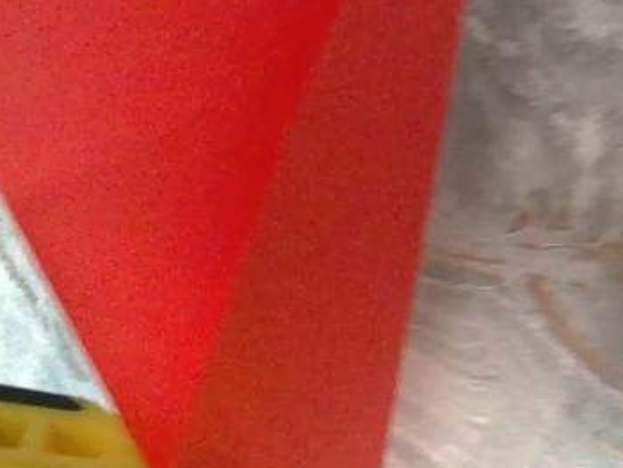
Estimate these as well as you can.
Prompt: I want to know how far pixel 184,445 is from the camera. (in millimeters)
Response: Approximately 127 millimeters.

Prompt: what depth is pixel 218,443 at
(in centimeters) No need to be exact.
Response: About 13 centimeters.

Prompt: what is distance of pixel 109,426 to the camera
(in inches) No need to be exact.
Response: It's roughly 6 inches from the lens.

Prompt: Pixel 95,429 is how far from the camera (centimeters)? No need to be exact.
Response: Its depth is about 14 centimeters.

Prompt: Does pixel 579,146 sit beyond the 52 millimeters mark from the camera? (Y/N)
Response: Y.

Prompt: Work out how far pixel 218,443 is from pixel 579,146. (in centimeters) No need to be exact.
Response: roughly 8 centimeters

